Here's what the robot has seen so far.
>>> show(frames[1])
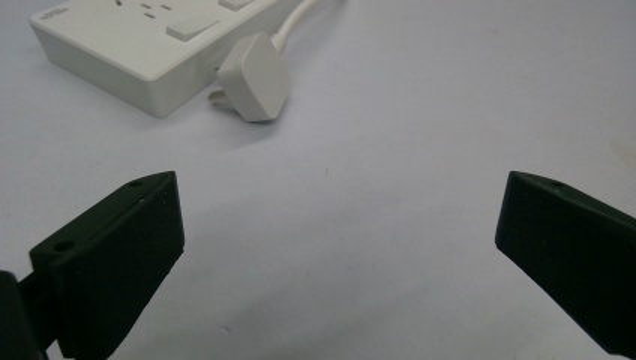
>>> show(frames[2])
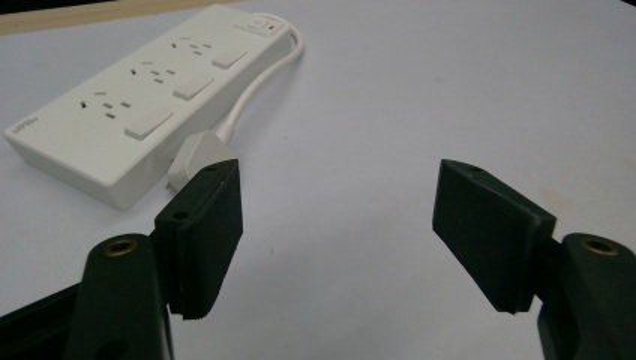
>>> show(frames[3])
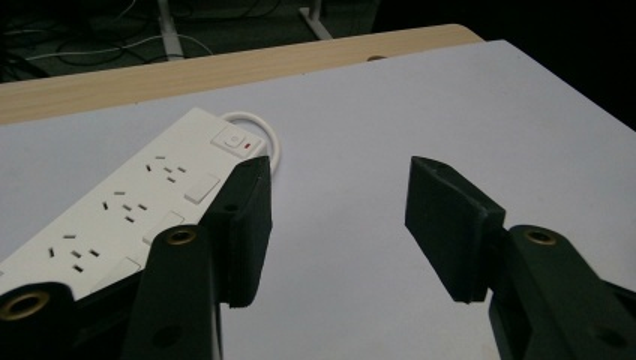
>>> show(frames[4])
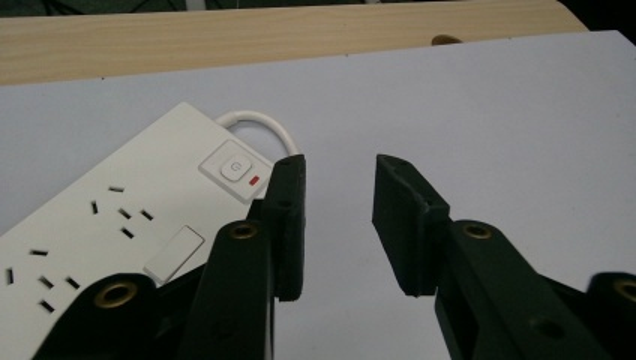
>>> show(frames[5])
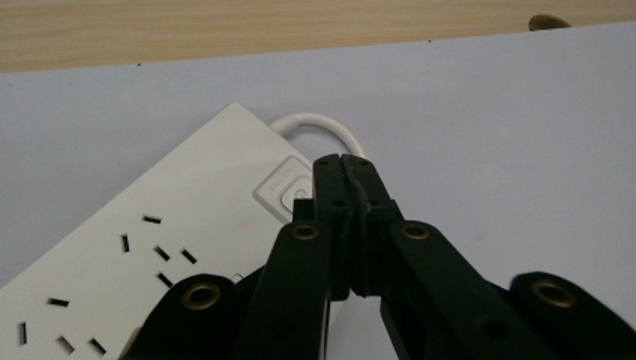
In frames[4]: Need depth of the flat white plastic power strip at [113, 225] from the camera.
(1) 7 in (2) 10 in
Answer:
1
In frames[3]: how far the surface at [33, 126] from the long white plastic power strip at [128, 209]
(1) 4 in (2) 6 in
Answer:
2
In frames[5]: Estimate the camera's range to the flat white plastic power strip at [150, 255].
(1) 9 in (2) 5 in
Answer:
2
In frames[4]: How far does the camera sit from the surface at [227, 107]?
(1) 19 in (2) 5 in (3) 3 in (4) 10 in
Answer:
4
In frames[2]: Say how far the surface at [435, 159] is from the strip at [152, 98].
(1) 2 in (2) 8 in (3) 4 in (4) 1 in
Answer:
2
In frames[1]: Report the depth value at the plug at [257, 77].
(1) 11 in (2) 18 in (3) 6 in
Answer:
3
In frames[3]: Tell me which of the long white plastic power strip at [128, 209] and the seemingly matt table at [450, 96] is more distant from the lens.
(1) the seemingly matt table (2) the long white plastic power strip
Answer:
1
